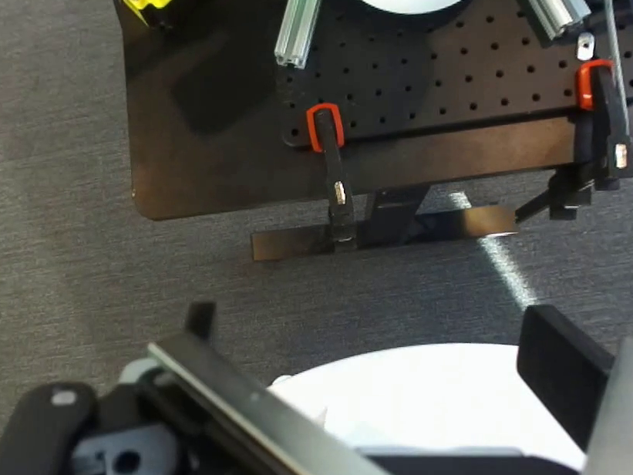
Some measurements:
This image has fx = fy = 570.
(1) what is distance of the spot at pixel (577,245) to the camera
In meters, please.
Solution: 1.396 m.
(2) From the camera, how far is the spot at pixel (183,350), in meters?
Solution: 0.107 m.
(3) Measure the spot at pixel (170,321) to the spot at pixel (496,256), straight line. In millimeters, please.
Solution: 825 mm.
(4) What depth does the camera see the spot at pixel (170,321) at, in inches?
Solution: 56.2 in.
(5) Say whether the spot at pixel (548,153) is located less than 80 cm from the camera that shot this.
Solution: Yes.
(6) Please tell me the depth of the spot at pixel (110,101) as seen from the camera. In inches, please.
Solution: 60.7 in.
